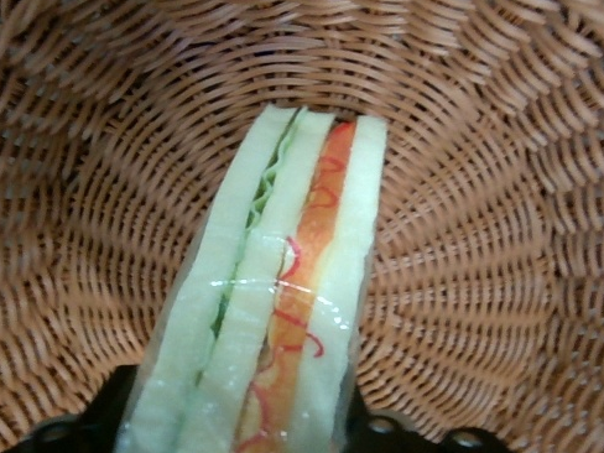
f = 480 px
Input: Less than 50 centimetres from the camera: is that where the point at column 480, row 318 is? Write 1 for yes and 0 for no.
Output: 1
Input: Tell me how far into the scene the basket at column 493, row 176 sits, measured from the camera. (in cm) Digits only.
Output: 19.6
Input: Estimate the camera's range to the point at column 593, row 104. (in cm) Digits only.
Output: 16.3
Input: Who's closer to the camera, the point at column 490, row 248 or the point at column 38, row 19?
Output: point at column 38, row 19
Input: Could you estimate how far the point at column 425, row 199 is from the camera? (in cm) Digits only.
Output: 19.9
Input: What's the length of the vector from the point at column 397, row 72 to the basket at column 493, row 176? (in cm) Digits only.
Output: 5.7
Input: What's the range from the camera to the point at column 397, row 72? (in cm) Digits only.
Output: 18.9
